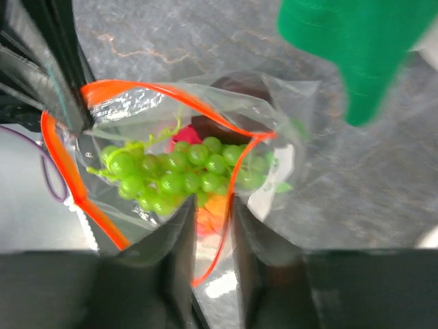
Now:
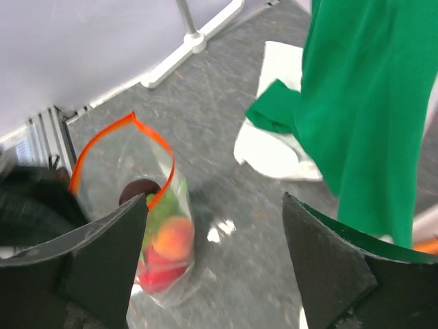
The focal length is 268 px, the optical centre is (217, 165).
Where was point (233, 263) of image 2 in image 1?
[298, 180]
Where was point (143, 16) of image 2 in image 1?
out of view
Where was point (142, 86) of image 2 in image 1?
out of view
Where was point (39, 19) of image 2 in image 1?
out of view
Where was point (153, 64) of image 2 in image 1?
out of view
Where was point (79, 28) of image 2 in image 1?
out of view
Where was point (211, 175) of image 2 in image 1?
[263, 57]
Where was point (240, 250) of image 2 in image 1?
[309, 163]
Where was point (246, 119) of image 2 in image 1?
out of view
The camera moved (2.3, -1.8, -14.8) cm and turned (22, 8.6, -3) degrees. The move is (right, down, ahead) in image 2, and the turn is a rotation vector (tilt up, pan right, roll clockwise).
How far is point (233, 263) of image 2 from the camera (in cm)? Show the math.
Same point in image 1: (298, 180)
Lens distortion: small
Without the rotation = (298, 180) rotated by (-22, -8.6, 3) degrees = (258, 292)
Parallax in y = 292 - 263 = 29 px
Pixels from centre = 292 - 165 = 127 px
Depth = (focal length × move down - pixels from centre × move ahead) / parallax = (268 × (-1.8) - 127 × (-14.8)) / 29 = (-482.4 - (-1879.6)) / 29 = 1397.2 / 29 = 48.2 cm
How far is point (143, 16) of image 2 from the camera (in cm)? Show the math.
Same point in image 1: out of view, so can't triangulate
Estimated depth ≈ 67.5 cm
